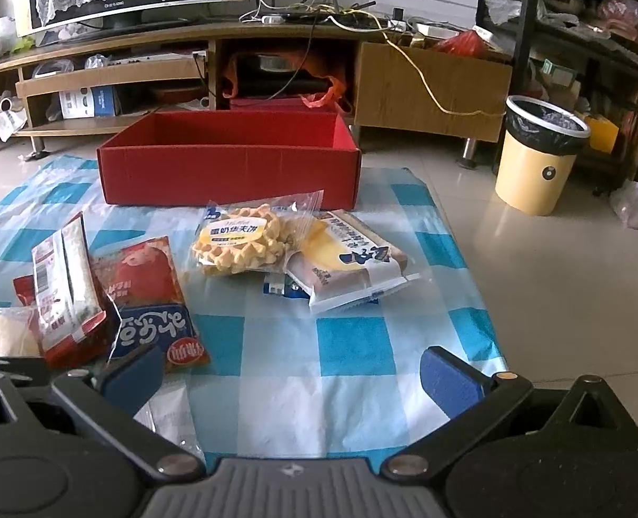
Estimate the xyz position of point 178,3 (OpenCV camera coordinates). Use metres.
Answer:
(-0.429, -0.809, 0.986)

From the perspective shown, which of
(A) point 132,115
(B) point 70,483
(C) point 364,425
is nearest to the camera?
(B) point 70,483

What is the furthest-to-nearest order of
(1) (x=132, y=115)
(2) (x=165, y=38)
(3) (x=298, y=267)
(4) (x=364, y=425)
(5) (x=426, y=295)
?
(1) (x=132, y=115)
(2) (x=165, y=38)
(5) (x=426, y=295)
(3) (x=298, y=267)
(4) (x=364, y=425)

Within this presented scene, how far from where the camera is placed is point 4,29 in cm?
97.2

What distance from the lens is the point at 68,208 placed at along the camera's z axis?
39.5cm

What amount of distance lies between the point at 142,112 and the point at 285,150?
946 millimetres

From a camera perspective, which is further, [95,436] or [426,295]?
[426,295]

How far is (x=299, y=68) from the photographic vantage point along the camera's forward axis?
3.315ft

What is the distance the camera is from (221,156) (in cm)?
38.1

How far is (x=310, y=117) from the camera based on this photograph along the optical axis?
539 millimetres

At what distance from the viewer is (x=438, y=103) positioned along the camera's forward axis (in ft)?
2.98

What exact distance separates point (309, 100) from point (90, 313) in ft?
3.06

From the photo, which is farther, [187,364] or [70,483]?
[187,364]

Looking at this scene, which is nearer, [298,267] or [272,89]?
[298,267]

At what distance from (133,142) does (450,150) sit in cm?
109.9

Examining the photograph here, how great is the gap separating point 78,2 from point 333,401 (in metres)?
1.44

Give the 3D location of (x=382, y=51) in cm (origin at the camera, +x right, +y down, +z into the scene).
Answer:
(17.1, -53.0, 89.6)

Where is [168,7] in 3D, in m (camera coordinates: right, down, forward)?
(-0.512, -0.892, 1.098)

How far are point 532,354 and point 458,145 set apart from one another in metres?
0.91

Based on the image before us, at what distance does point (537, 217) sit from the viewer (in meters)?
0.97

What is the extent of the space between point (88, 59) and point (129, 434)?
1.25 m

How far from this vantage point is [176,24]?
1033 mm

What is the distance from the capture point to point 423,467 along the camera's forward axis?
5.7 centimetres
